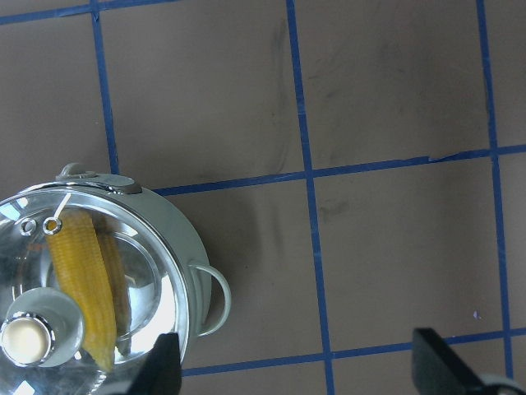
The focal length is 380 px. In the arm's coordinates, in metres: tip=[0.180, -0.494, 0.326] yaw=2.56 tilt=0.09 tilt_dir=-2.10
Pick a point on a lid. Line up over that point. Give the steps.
Lid: pixel (147, 272)
Spot straight below the gripper: (276, 241)
Offset right in the picture ≈ -0.152 m
Offset up in the picture ≈ -0.028 m
Picture right, in the arm's axes = (cos(yaw), sin(yaw)) = (cos(2.56), sin(2.56)) = (-0.836, 0.549)
Picture up, in the arm's axes = (-sin(yaw), cos(yaw)) = (-0.549, -0.836)
Move = offset right × picture right + offset up × picture up = -0.152 × (-0.836, 0.549) + (-0.028) × (-0.549, -0.836) = (0.142, -0.060) m
Goal = tip + move = (0.180, -0.494) + (0.142, -0.060) = (0.322, -0.554) m
Distance to move = √(0.142² + (-0.060)²) = 0.154 m
Already lined up (within 0.02 m)? 0.154 ≥ 0.02, so no
